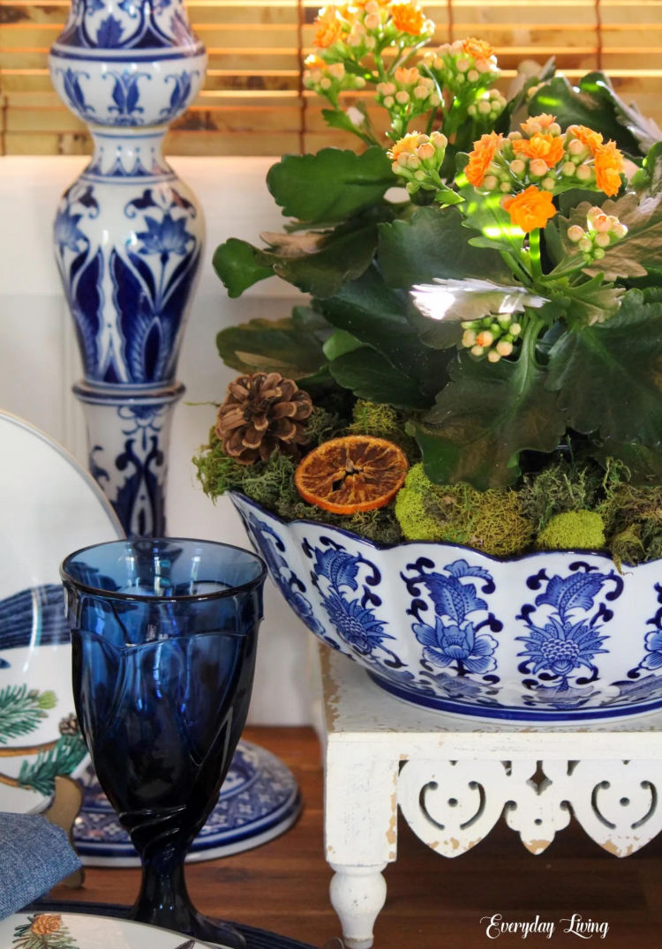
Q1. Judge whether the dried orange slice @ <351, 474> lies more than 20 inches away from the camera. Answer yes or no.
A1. Yes

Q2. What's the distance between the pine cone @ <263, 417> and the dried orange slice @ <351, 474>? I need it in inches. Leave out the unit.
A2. 2.5

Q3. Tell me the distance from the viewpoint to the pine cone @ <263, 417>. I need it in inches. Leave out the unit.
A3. 38.5

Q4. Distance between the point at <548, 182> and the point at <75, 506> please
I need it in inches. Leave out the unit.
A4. 14.8

